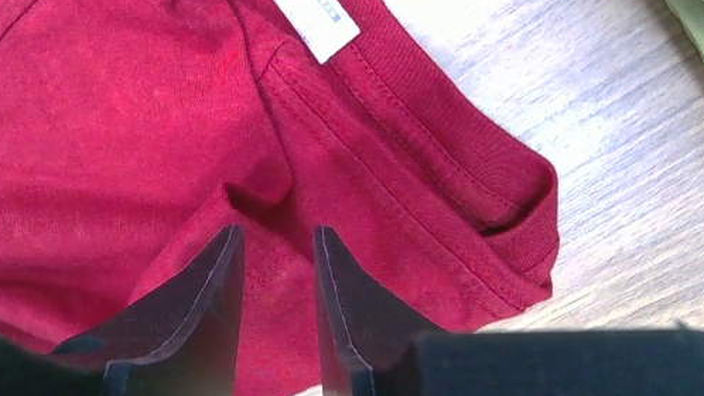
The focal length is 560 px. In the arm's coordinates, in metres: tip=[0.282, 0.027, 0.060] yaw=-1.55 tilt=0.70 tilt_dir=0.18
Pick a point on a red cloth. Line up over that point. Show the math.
Red cloth: pixel (84, 89)
Spot straight below the gripper: (296, 205)
Error right in the picture ≈ -0.069 m
Error up in the picture ≈ 0.039 m
Picture right, in the arm's axes = (cos(yaw), sin(yaw)) = (cos(-1.55), sin(-1.55)) = (0.021, -1.000)
Picture up, in the arm's axes = (-sin(yaw), cos(yaw)) = (1.000, 0.021)
Move = error right * picture right + error up * picture up = -0.069 * (0.021, -1.000) + 0.039 * (1.000, 0.021) = (0.038, 0.070) m
Target = tip + move = (0.282, 0.027) + (0.038, 0.070) = (0.320, 0.097) m
Distance to move = sqrt(0.038^2 + 0.070^2) = 0.080 m
Lined up before moving (within 0.02 m)? 0.080 >= 0.02, so no
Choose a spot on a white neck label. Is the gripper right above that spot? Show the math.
White neck label: pixel (306, 0)
Spot straight below the gripper: (296, 205)
Error right in the picture ≈ 0.004 m
Error up in the picture ≈ 0.066 m
Picture right, in the arm's axes = (cos(yaw), sin(yaw)) = (cos(-1.55), sin(-1.55)) = (0.021, -1.000)
Picture up, in the arm's axes = (-sin(yaw), cos(yaw)) = (1.000, 0.021)
Move = error right * picture right + error up * picture up = 0.004 * (0.021, -1.000) + 0.066 * (1.000, 0.021) = (0.066, -0.003) m
Target = tip + move = (0.282, 0.027) + (0.066, -0.003) = (0.348, 0.024) m
Distance to move = sqrt(0.066^2 + (-0.003)^2) = 0.066 m
Lined up (within 0.02 m)? 0.066 >= 0.02, so no
